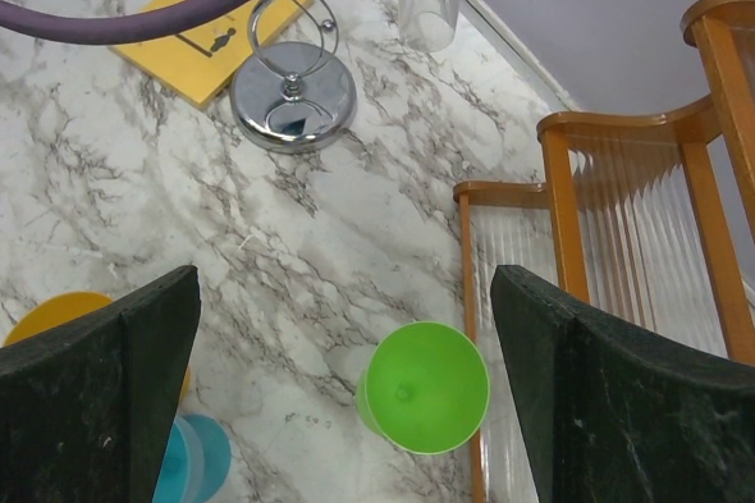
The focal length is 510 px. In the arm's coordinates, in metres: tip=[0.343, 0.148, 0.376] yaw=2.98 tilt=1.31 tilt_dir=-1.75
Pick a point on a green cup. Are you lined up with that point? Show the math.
Green cup: pixel (422, 394)
Where the gripper would land if lowered straight down: (322, 388)
Gap right in the picture ≈ 0.080 m
Gap up in the picture ≈ -0.012 m
Picture right, in the arm's axes = (cos(yaw), sin(yaw)) = (cos(2.98), sin(2.98)) = (-0.987, 0.161)
Picture up, in the arm's axes = (-sin(yaw), cos(yaw)) = (-0.161, -0.987)
Move = gap right × picture right + gap up × picture up = 0.080 × (-0.987, 0.161) + (-0.012) × (-0.161, -0.987) = (-0.077, 0.025) m
Goal = tip + move = (0.343, 0.148) + (-0.077, 0.025) = (0.266, 0.173) m
Length of the move = √((-0.077)² + 0.025²) = 0.081 m
Lined up (within 0.02 m)? 0.081 ≥ 0.02, so no
